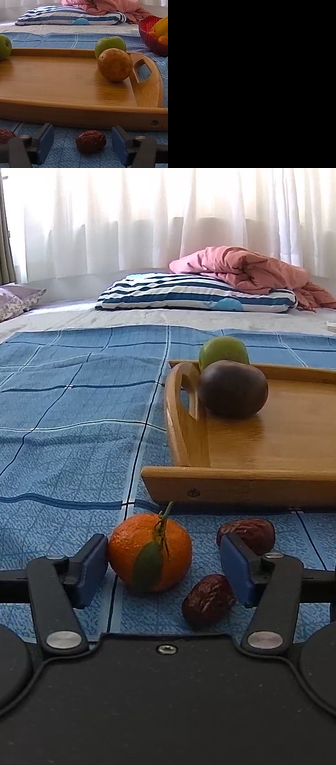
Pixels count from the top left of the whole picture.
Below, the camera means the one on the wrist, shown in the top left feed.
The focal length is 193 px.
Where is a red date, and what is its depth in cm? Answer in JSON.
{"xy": [90, 141], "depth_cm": 15.2}
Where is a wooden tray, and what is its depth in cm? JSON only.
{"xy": [46, 107], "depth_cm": 18.4}
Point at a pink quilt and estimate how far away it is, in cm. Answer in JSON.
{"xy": [99, 1], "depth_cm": 110.4}
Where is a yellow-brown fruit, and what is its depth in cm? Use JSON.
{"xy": [114, 64], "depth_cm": 26.3}
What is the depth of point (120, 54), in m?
0.268
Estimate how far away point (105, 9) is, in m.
1.117
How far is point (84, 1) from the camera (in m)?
1.114
